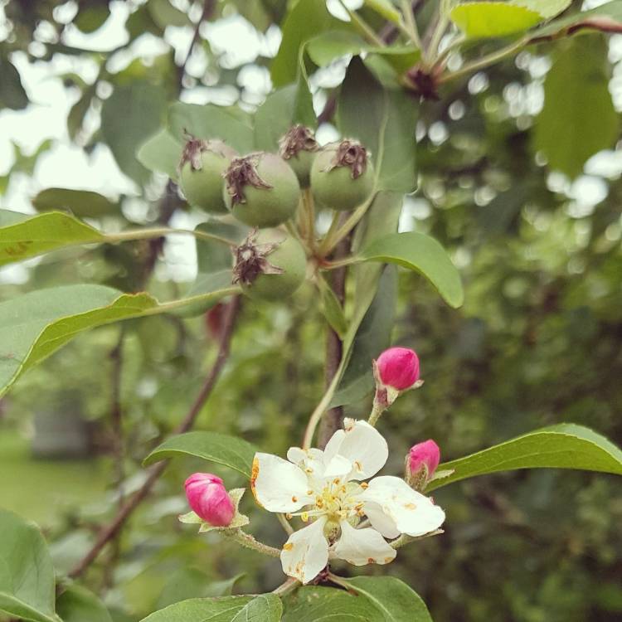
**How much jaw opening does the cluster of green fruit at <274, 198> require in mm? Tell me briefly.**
Somewhere near 31 mm.

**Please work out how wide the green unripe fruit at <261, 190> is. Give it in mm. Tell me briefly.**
Around 14 mm, I'd say.

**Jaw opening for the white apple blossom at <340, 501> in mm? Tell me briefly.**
Around 32 mm across.

